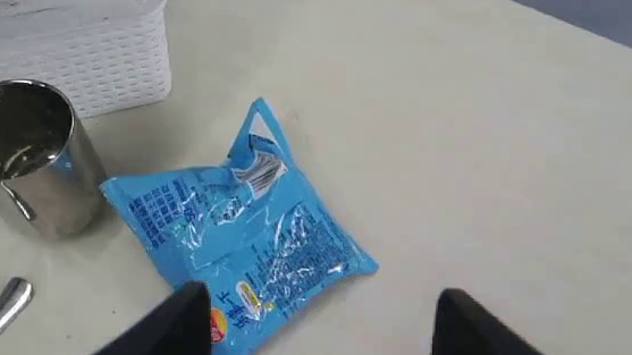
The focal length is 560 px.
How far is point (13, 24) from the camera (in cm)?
43.3
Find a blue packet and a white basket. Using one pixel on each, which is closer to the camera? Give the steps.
Blue packet: at (243, 225), depth ≈ 32.2 cm
White basket: at (56, 9), depth ≈ 44.7 cm
Compare the depths: 32.2 < 44.7
Closer to the camera: blue packet
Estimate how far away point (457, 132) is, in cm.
41.4
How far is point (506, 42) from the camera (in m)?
0.461
